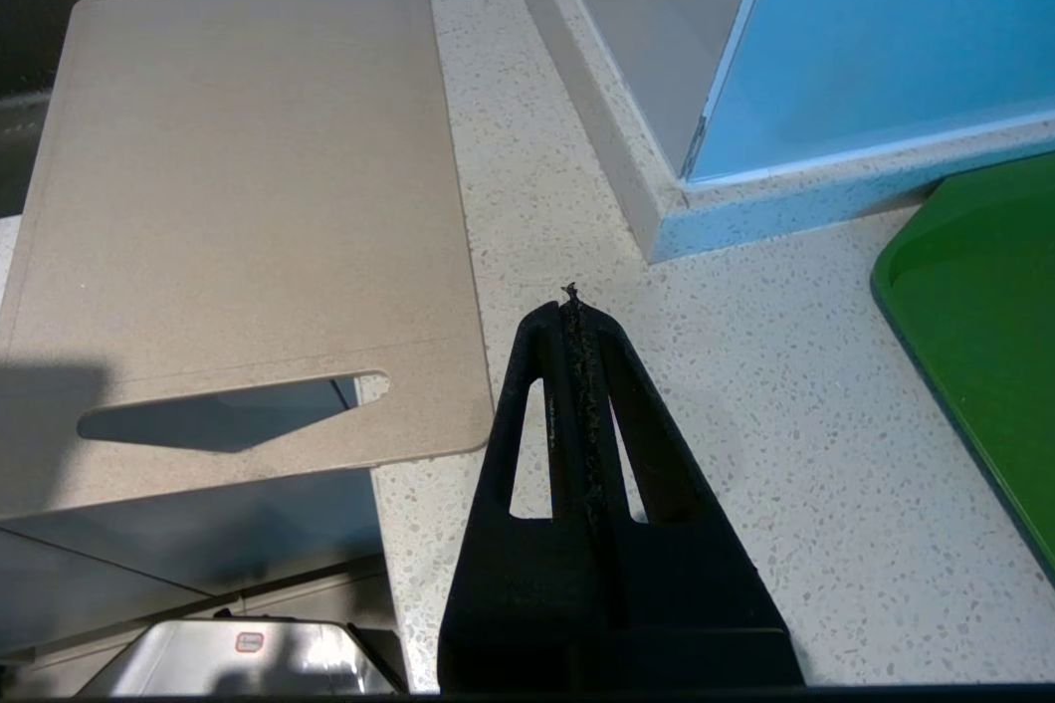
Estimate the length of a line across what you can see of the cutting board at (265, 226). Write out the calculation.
Actual size ≈ 24.4 cm
Edge pixels: (12, 263), (459, 198)
Apparent size = √((459 − 12)² + (263 − 198)²) = 452 px
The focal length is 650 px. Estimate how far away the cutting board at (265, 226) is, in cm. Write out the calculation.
Distance = focal length × actual size ÷ apparent size = 650 × 24.4 ÷ 452 = 35.1 cm
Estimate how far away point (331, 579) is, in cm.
90.1
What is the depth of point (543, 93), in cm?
41.9
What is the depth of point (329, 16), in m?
0.45
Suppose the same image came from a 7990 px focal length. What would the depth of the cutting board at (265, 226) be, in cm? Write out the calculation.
Distance = focal length × actual size ÷ apparent size = 7990 × 24.4 ÷ 452 = 431.3 cm
